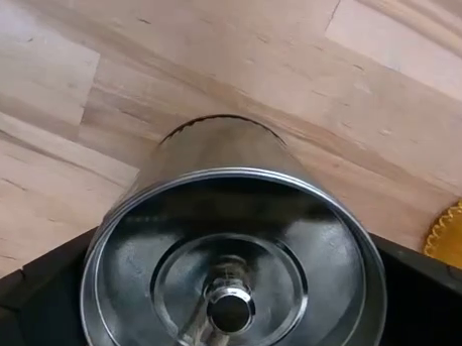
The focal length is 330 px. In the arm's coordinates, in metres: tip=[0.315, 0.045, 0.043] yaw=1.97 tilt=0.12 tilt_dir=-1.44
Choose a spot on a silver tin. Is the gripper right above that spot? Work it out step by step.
Silver tin: pixel (233, 272)
Spot straight below the gripper: (230, 238)
Error right in the picture: about 0.002 m
Error up in the picture: about 0.010 m (measured in the arm's xy plane; from this camera angle, the point appears below the landing spot)
Picture right, in the arm's axes = (cos(yaw), sin(yaw)) = (cos(1.97), sin(1.97)) = (-0.389, 0.921)
Picture up, in the arm's axes = (-sin(yaw), cos(yaw)) = (-0.921, -0.389)
Move = error right * picture right + error up * picture up = 0.002 * (-0.389, 0.921) + 0.010 * (-0.921, -0.389) = (-0.010, -0.002) m
Target = tip + move = (0.315, 0.045) + (-0.010, -0.002) = (0.305, 0.043) m
Length of the move = sqrt((-0.010)^2 + (-0.002)^2) = 0.010 m
Lined up (within 0.02 m)? 0.010 < 0.02, so yes
